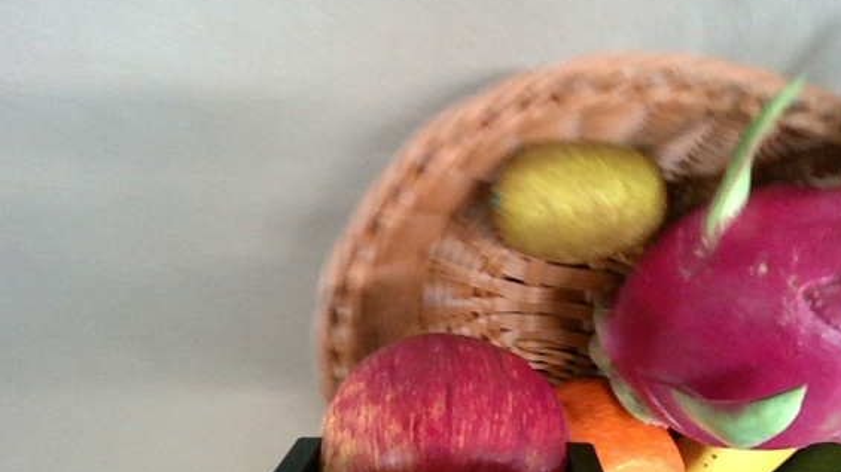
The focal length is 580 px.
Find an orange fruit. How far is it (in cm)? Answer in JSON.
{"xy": [640, 457], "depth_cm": 24.0}
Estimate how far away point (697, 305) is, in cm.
19.1
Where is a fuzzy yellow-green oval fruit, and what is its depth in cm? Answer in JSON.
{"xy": [573, 203], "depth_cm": 20.6}
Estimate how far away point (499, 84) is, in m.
0.258
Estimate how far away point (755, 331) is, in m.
0.178
